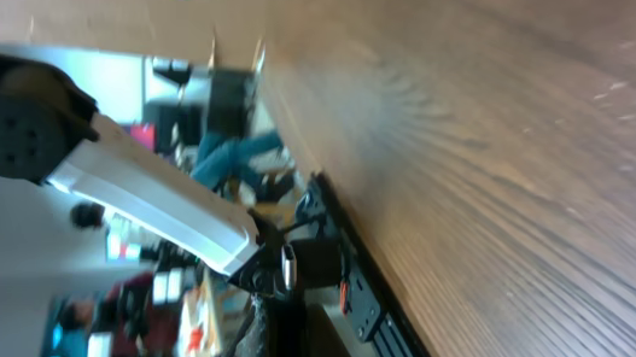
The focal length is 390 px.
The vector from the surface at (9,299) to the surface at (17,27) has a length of four hundred fifteen centimetres.
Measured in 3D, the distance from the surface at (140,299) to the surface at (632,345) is one hundred twelve centimetres.
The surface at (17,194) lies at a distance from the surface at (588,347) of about four hundred sixty-nine centimetres.
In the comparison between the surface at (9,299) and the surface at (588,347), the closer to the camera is the surface at (588,347).
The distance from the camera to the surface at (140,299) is one hundred nine centimetres.
